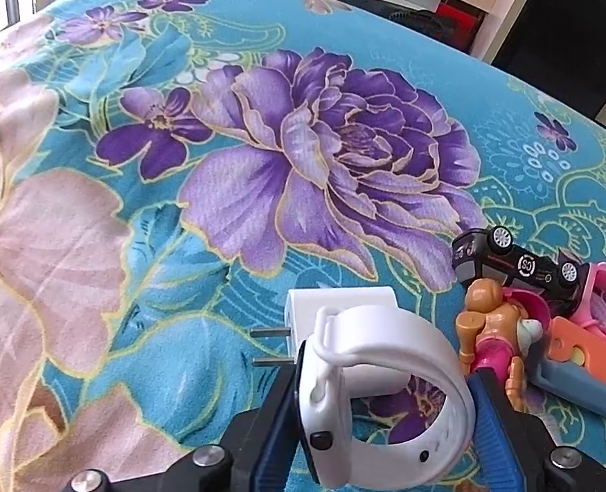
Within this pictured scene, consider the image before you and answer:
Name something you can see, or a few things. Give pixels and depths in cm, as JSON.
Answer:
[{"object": "white watch", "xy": [386, 399], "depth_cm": 16.3}, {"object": "toy car", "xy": [517, 264], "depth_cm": 18.5}]

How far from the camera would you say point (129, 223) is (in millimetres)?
192

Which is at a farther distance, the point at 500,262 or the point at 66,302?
the point at 500,262

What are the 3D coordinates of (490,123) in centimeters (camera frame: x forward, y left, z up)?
(29.7, -14.2, 9.7)

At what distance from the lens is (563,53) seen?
0.97 metres

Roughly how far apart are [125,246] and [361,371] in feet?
0.39

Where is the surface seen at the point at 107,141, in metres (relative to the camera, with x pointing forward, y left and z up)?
(0.216, 0.111, 0.058)

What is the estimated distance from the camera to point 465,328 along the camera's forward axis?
0.511 ft

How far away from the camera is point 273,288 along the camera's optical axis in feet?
0.61

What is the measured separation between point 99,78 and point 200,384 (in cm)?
21.0

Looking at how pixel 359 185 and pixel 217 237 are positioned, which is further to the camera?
pixel 359 185

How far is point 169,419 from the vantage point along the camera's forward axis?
0.471 feet

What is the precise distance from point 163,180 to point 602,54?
4.123 feet

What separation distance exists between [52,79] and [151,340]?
0.20 m

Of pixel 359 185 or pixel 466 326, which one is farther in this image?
pixel 359 185

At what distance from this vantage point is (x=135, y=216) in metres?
0.20

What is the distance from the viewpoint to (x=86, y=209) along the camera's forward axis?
7.54 inches

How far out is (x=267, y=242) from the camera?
0.653ft
